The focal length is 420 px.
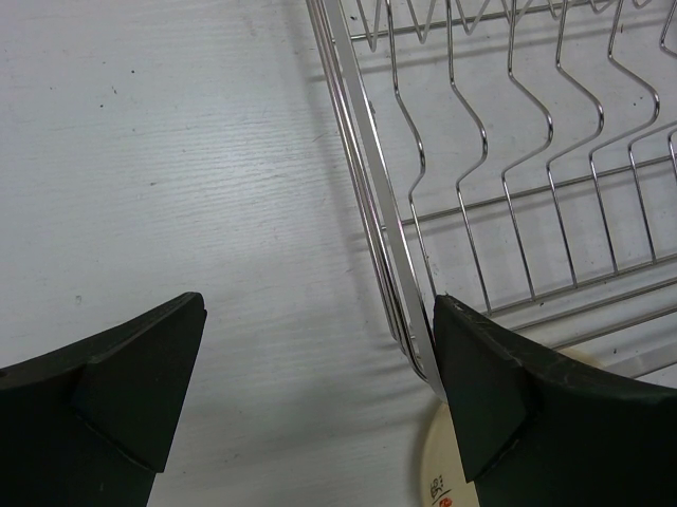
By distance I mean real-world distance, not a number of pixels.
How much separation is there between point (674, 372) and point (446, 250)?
0.614 ft

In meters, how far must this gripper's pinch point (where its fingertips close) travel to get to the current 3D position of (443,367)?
0.049

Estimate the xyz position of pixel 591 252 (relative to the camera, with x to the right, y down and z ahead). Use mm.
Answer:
(178, -3, 280)

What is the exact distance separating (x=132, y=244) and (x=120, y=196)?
2.8 centimetres

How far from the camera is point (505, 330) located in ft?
0.350

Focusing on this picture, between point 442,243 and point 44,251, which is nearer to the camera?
point 44,251

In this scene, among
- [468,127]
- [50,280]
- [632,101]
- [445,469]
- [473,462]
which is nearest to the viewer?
[473,462]

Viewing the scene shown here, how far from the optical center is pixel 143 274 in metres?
0.230

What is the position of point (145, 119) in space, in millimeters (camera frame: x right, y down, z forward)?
(-105, -79, 235)

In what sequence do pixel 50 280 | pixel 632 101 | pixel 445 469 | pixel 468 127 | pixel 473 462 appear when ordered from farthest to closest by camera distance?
1. pixel 632 101
2. pixel 468 127
3. pixel 445 469
4. pixel 50 280
5. pixel 473 462

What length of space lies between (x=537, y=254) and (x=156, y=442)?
25.0cm

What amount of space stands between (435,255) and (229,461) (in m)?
0.172

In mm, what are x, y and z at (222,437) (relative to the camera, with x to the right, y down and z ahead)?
(-61, 102, 233)

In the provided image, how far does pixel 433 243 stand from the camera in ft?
0.855

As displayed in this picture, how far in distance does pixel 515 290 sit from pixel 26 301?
28.7 centimetres

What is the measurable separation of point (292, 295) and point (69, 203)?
5.24 inches

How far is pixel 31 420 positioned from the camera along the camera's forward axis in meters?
0.066

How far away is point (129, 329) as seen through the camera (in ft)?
0.347

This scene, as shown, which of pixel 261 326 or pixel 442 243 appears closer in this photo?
pixel 261 326

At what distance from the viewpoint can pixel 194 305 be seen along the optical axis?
140 mm

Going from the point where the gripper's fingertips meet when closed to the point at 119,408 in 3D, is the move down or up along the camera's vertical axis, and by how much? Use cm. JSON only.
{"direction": "down", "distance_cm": 1.7}

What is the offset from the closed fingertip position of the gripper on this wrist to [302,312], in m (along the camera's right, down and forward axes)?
(-0.011, 0.015, 0.095)

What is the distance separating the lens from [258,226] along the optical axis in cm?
24.3

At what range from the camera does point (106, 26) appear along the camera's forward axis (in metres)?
0.234

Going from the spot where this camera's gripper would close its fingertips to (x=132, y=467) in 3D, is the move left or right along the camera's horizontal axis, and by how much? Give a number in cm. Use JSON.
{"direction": "left", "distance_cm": 4.2}

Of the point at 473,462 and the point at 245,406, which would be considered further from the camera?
the point at 245,406

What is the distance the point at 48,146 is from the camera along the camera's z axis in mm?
226
